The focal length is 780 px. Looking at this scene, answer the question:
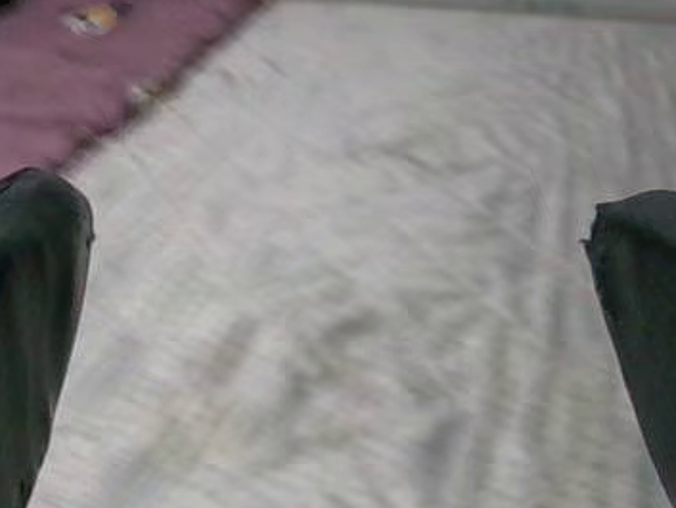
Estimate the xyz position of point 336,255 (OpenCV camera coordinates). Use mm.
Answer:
(-3, 1, 759)

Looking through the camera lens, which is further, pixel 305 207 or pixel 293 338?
pixel 305 207

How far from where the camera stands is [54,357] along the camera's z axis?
0.088 metres

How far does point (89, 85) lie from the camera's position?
1.032 meters

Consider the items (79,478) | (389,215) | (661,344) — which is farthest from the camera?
(389,215)

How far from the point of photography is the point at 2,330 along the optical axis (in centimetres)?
7.0

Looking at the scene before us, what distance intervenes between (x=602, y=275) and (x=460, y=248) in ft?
2.171

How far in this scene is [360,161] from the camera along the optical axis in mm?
896

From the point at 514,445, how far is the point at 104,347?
0.339 meters

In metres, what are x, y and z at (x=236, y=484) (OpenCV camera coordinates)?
(-0.071, 0.158, 0.552)

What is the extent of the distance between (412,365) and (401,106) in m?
0.458

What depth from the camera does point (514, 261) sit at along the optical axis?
2.450ft

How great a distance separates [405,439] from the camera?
582 mm

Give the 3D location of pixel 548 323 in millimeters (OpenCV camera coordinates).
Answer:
(177, 57, 679)

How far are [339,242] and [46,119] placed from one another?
44.0 centimetres

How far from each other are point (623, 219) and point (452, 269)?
2.120 ft

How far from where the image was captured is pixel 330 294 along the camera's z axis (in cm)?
71.2

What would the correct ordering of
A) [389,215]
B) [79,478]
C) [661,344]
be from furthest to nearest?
[389,215], [79,478], [661,344]

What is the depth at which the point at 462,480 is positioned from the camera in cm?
55.5

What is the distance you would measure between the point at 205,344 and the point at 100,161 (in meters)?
0.355

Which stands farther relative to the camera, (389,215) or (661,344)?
(389,215)

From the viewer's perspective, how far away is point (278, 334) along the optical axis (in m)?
0.672

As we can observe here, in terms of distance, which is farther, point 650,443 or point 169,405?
point 169,405
